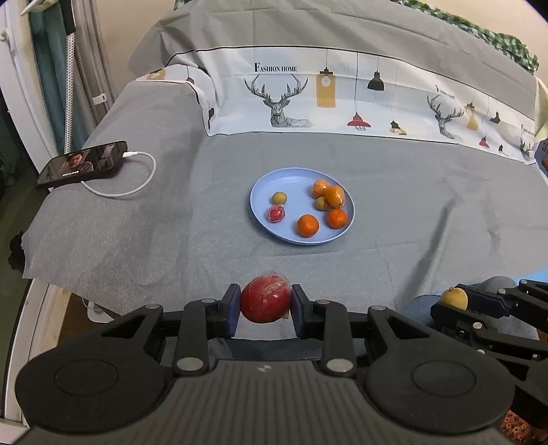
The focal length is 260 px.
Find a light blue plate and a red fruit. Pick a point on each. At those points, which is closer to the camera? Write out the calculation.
Light blue plate: at (295, 181), depth ≈ 54.1 cm
Red fruit: at (265, 300), depth ≈ 13.1 cm
Comparison: 13.1 < 54.1
Closer to the camera: red fruit
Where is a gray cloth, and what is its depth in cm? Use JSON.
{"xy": [444, 215], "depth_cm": 49.5}
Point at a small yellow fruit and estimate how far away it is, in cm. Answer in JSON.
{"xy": [455, 297], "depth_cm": 15.9}
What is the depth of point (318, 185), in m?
0.50
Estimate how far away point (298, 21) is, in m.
0.57
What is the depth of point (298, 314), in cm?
11.3
